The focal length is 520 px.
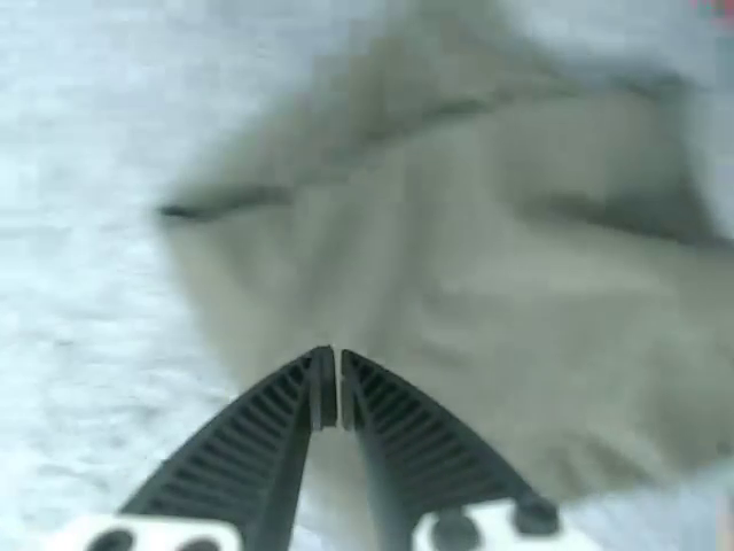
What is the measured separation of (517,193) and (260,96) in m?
0.088

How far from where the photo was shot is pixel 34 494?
0.743 ft

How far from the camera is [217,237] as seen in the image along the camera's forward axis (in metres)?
0.181

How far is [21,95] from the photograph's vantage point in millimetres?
163

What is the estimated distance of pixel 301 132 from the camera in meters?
0.168

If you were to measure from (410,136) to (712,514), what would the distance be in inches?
8.36

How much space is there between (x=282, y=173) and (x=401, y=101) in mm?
45

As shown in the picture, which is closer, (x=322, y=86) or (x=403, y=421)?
(x=403, y=421)

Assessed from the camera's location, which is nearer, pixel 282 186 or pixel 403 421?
pixel 403 421

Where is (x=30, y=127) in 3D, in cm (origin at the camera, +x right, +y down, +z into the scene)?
(-10.4, -4.5, 16.7)

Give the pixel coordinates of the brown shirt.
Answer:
[516, 288]

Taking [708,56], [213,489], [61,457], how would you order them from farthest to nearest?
1. [61,457]
2. [708,56]
3. [213,489]

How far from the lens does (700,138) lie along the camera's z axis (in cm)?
16.2

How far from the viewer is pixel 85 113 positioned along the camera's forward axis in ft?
0.539

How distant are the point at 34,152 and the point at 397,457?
0.501 ft

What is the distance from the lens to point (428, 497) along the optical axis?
8.4cm

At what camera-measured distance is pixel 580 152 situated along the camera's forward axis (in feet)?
0.544

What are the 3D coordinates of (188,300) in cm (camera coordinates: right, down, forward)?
(-6.1, 1.1, 19.0)
